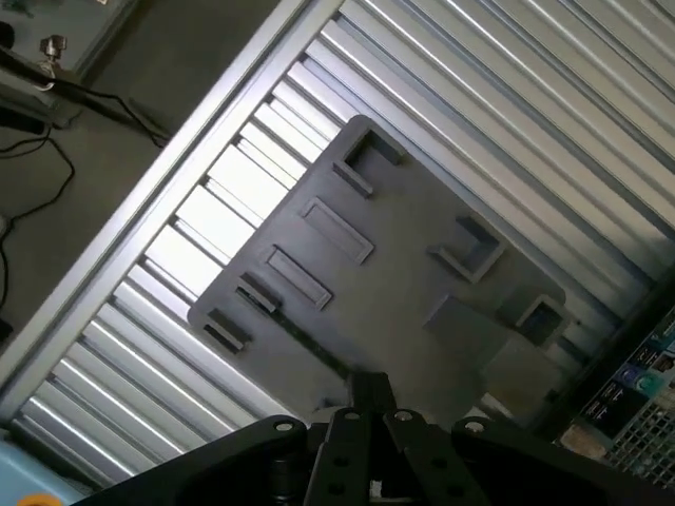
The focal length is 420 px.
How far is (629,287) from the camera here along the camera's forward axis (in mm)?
324

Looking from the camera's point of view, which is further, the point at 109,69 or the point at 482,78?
the point at 109,69

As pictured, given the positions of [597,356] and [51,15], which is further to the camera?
[51,15]

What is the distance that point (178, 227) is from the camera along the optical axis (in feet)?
1.06

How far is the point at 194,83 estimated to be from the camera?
112.4 centimetres

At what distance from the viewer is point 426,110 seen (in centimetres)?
31.7

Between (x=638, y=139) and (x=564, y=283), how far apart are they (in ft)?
0.41

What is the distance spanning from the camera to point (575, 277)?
32.4 centimetres

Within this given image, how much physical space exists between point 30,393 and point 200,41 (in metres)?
1.06

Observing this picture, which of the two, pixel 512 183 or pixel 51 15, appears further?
pixel 51 15

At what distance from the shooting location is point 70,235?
118.4 centimetres

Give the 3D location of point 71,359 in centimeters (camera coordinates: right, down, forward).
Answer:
(-21.2, 8.2, 32.7)

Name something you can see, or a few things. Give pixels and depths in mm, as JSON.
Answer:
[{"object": "plate", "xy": [401, 264], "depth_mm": 313}]

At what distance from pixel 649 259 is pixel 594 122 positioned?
0.381ft

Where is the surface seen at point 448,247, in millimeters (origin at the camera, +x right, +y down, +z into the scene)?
(85, -8, 314)

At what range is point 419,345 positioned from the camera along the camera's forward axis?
31.8cm

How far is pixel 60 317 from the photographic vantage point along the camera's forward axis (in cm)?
33.0

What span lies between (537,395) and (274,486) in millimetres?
133
